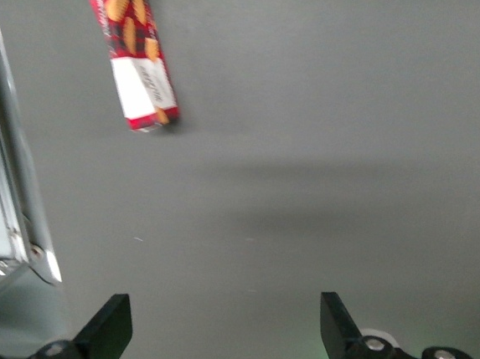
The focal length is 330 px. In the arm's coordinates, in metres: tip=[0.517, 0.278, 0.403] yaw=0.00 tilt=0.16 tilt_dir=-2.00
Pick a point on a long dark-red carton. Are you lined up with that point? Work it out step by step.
Long dark-red carton: pixel (136, 62)
Spot straight below the gripper: (253, 150)
Gap right in the image ~ -0.151 m
Gap up in the image ~ 0.134 m
Image right, in the arm's axes = (cos(yaw), sin(yaw)) = (cos(0.00), sin(0.00)) = (1.000, 0.000)
Image up, in the arm's axes = (-sin(yaw), cos(yaw)) = (0.000, 1.000)
Move = gap right * image right + gap up * image up = -0.151 * (1.000, 0.000) + 0.134 * (0.000, 1.000) = (-0.151, 0.134) m
Target = tip + move = (0.517, 0.278) + (-0.151, 0.134) = (0.366, 0.412) m
Distance to move = sqrt((-0.151)**2 + 0.134**2) = 0.202 m
Lined up (within 0.02 m)? 0.202 >= 0.02, so no
